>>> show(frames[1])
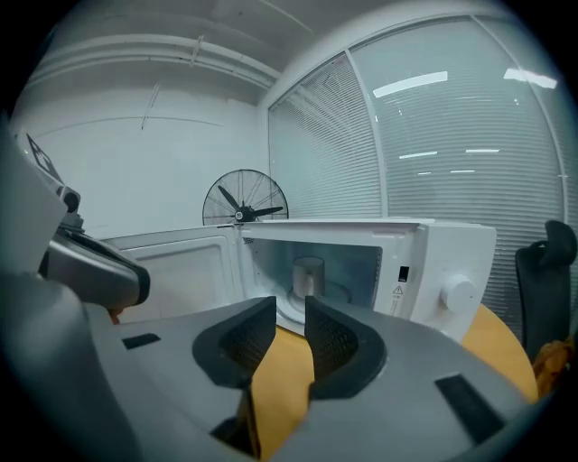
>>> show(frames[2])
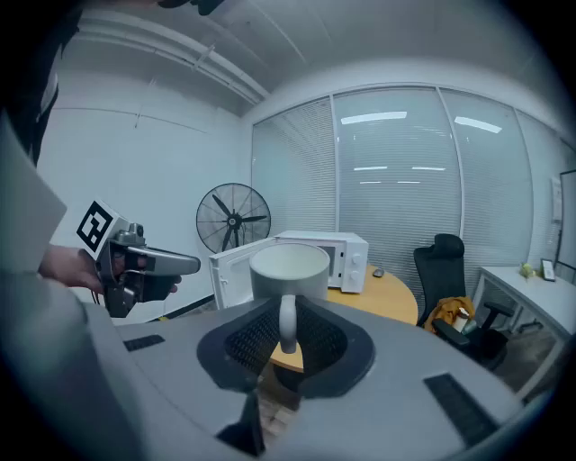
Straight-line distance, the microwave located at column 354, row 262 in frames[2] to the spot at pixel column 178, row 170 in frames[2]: 173.4 centimeters.
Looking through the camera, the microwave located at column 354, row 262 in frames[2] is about 55.0 centimeters away.
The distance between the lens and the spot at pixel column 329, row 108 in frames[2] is 109.3 centimeters.
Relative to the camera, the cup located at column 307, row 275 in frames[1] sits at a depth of 31.1 centimeters.
